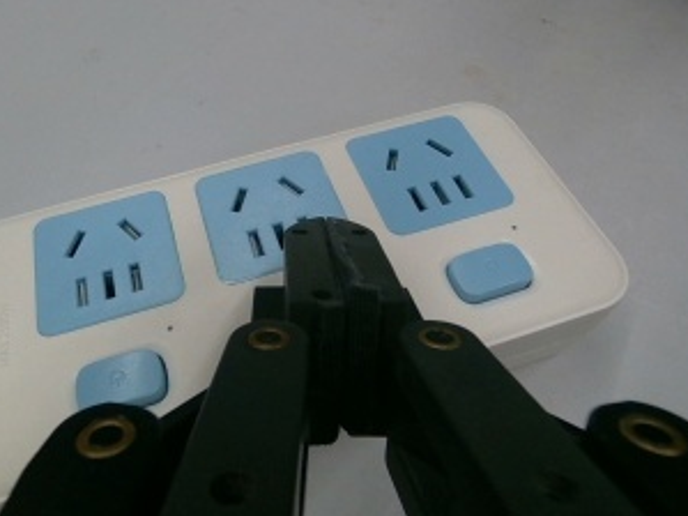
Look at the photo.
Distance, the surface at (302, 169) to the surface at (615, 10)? 17.9 cm
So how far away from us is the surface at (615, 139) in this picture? 18.4 cm
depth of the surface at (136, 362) 10.1 cm
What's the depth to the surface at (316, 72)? 19.6 cm
